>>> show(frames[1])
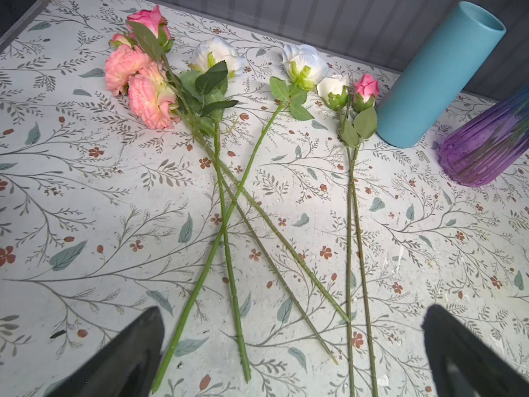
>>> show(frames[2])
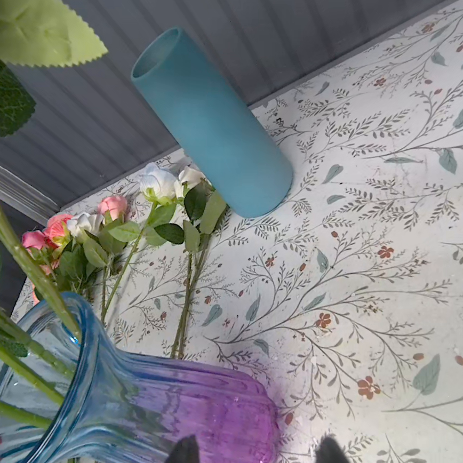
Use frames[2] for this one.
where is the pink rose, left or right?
left
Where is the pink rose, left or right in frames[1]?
left
